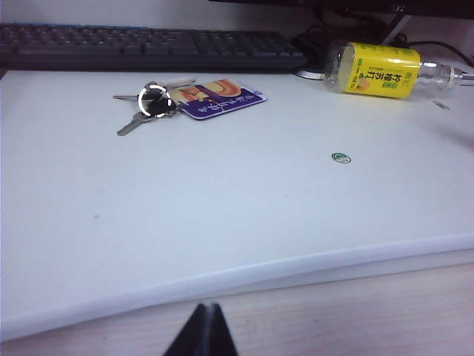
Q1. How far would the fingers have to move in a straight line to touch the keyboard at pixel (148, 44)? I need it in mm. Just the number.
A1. 413

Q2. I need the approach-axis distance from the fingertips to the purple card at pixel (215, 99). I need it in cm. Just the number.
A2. 30.9

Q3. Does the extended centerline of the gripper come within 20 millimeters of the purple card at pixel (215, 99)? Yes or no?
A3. no

